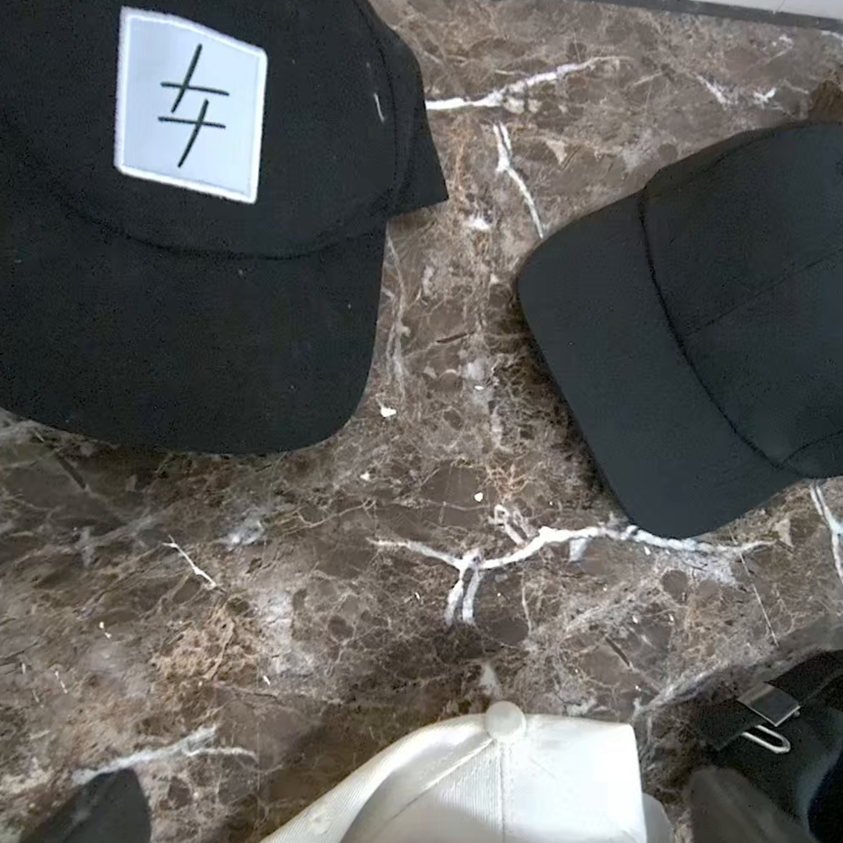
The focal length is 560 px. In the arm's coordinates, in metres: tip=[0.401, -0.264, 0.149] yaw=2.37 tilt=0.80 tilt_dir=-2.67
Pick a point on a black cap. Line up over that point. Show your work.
Black cap: at (199, 150)
Going straight down, the gripper lands at: (304, 714)
Offset right in the picture ≈ -0.054 m
Offset up in the picture ≈ 0.186 m
Picture right, in the arm's axes = (cos(yaw), sin(yaw)) = (cos(2.37), sin(2.37)) = (-0.717, 0.697)
Picture up, in the arm's axes = (-sin(yaw), cos(yaw)) = (-0.697, -0.717)
Move = offset right · picture right + offset up · picture up = -0.054 · (-0.717, 0.697) + 0.186 · (-0.697, -0.717) = (-0.091, -0.171) m
Goal = tip + move = (0.401, -0.264) + (-0.091, -0.171) = (0.310, -0.435) m
Distance to move = √((-0.091)² + (-0.171)²) = 0.194 m
Lined up already (within 0.02 m)? 0.194 ≥ 0.02, so no
